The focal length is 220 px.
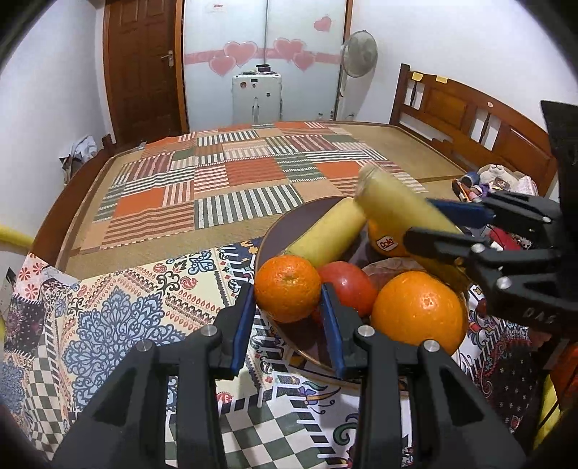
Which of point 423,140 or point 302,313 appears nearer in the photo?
point 302,313

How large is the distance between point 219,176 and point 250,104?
1.06 metres

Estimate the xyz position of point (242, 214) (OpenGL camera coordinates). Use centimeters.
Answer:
(-11.7, 4.6, -54.7)

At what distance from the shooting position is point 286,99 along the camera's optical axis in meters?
1.80

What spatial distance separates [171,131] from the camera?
208.0 cm

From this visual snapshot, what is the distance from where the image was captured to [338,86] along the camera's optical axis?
166.6 cm

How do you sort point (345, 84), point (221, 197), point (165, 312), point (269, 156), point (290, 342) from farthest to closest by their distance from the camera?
point (345, 84), point (269, 156), point (221, 197), point (165, 312), point (290, 342)

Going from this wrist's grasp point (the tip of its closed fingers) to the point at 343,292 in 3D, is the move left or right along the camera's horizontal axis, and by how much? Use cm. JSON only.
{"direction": "right", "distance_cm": 3.2}

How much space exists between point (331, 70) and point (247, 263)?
223.3cm

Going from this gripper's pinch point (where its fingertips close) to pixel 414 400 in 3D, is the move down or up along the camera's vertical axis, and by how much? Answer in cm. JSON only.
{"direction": "down", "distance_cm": 2.4}

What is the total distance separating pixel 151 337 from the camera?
14.1 cm

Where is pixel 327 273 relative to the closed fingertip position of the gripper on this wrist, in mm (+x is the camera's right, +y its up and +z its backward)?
(24, 9, -6)

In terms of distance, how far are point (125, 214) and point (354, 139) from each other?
1047mm

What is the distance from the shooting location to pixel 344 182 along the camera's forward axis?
2.278ft

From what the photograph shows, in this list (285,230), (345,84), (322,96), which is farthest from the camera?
(322,96)

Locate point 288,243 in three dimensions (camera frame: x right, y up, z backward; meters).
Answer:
(-0.001, -0.010, -0.200)

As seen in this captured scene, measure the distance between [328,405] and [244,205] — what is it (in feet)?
1.70

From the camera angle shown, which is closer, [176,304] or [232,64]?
[176,304]

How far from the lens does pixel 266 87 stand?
4.404 feet

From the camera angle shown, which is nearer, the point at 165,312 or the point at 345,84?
the point at 165,312

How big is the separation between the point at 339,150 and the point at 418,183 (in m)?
0.36

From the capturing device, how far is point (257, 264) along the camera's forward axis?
0.17m

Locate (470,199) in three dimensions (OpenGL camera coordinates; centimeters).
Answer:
(74.4, 13.7, -68.5)

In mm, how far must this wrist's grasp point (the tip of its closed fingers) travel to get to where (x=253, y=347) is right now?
59

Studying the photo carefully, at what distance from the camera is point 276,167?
73.6 cm

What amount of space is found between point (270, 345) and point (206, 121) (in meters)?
2.02

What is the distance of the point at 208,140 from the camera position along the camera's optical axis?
0.93 m
